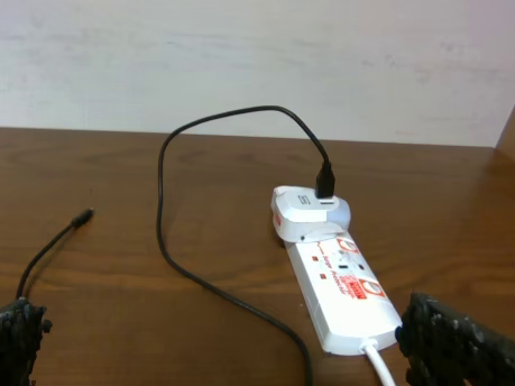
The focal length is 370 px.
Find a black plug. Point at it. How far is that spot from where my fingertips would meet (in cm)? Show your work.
Where the fingertips would meet: pixel (211, 334), depth ≈ 9.5 cm
Black plug: pixel (325, 178), depth ≈ 33.9 cm
Ahead = object depth - fingertip depth = 33.9 - 9.5 = 24.4 cm
Right of the fingertips ≈ 10.6 cm
Down from the fingertips ≈ -5.5 cm
Straight-line distance = √(ahead² + right² + down²) = √(24.4² + 10.6² + (-5.5)²) = 27.2 cm
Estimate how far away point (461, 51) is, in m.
0.559
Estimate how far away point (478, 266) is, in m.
0.366
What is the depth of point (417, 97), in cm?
59.1
